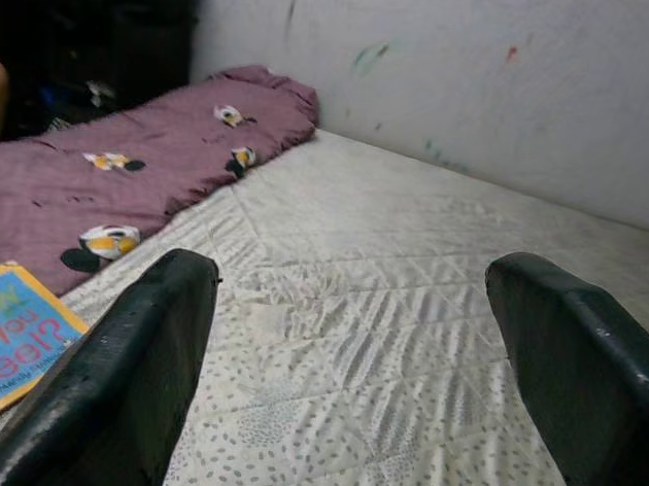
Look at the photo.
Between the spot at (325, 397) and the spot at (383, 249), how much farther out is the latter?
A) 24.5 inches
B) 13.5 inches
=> B
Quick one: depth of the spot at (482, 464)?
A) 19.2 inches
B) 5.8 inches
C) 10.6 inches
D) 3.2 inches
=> A
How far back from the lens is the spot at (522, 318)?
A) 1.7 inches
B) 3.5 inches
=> B
